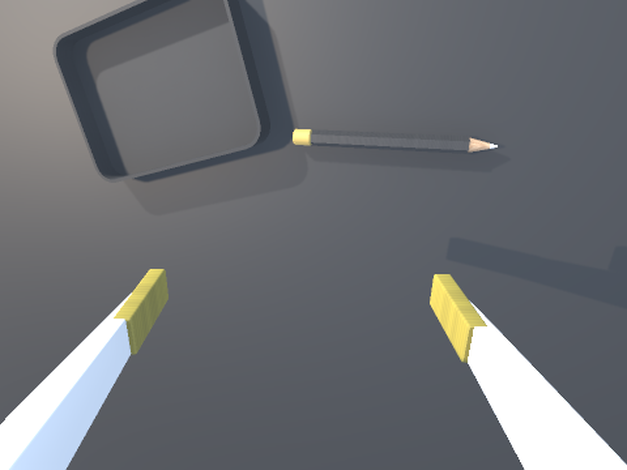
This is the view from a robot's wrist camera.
What's the camera's distance to the spot at pixel <545, 306> (centimetres)?

~25.5cm

camera to the tray near <162, 85> distance pls
Answer in centimetres.

~26.3cm

What's the straight distance from the spot at pixel <41, 295> over to the tray near <162, 85> (centimetres)?

~22.8cm

